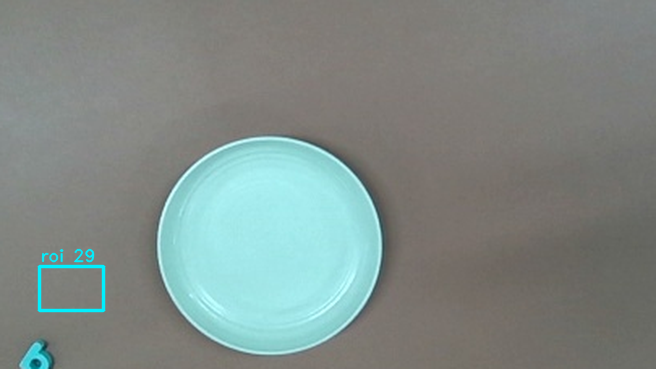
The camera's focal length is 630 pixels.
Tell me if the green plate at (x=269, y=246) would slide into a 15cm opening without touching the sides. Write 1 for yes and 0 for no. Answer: 0
